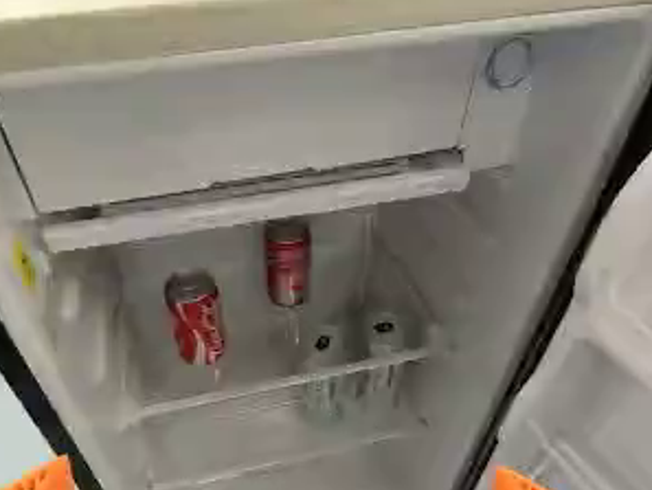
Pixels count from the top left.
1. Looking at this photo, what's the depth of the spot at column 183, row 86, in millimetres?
359 millimetres
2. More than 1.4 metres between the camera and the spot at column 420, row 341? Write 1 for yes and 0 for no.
0
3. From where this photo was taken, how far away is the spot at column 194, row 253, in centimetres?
73.0 centimetres
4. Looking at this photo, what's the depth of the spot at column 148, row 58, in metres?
0.258 metres
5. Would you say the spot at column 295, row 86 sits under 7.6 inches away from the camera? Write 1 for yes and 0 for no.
0
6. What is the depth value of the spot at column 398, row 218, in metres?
0.732 metres
